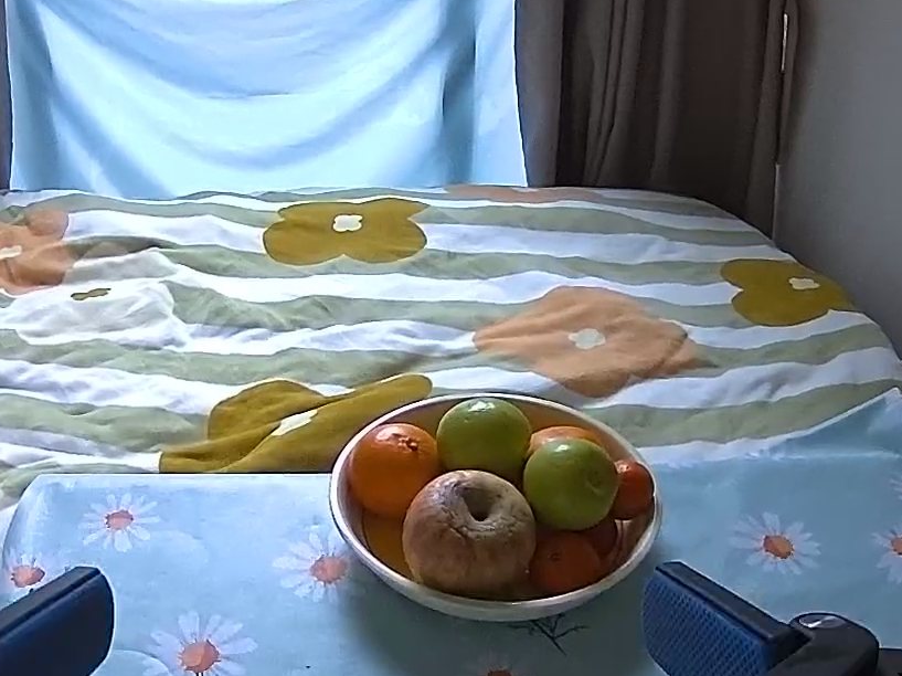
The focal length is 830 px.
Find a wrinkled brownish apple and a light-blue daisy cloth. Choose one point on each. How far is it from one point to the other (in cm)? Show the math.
Wrinkled brownish apple: pixel (468, 532), depth ~ 41.5 cm
Light-blue daisy cloth: pixel (278, 659), depth ~ 42.4 cm
Difference in the image plane ~ 12.3 cm
Depth difference = 42.4 - 41.5 = 0.9 cm
Total distance = sqrt(difference in the image plane**2 + depth difference**2) = sqrt(12.3**2 + 0.9**2) = 12.3 cm
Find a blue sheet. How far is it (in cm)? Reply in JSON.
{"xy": [256, 52], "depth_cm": 162.5}
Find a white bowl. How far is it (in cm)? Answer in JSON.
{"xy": [378, 560], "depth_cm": 43.8}
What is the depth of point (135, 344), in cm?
107.6
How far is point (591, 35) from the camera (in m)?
1.504
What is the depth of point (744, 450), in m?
0.846
